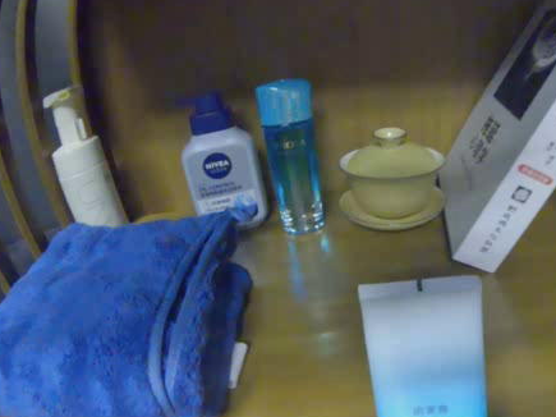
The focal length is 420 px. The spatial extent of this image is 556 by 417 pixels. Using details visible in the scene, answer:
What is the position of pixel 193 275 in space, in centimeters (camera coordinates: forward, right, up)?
(22.3, -4.7, -3.9)

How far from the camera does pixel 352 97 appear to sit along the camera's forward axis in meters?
0.373

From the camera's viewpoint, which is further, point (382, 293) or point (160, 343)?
point (160, 343)

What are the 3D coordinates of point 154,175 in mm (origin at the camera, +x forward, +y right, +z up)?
(435, -135, 43)

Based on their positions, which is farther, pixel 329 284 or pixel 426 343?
pixel 329 284

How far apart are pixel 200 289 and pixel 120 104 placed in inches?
11.11

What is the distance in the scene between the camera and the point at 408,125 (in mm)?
378

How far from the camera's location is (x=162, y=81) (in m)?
0.385

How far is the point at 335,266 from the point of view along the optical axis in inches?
11.60

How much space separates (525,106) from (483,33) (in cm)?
14.4

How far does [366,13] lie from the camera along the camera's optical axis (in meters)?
0.333

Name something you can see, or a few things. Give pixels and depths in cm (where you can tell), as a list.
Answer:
- lidded tea bowl [391, 177]: 28.9 cm
- white-and-blue pump bottle [223, 166]: 34.2 cm
- white pump bottle [82, 166]
- blue-and-white squeeze tube [426, 403]: 10.4 cm
- folded blue towel [118, 326]: 18.9 cm
- clear blue bottle [289, 154]

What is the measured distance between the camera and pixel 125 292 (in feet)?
0.701

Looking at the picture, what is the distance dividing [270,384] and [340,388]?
39 mm

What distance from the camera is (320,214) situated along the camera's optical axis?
0.348 meters

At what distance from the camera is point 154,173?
1.424 ft

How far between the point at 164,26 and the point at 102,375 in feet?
1.104
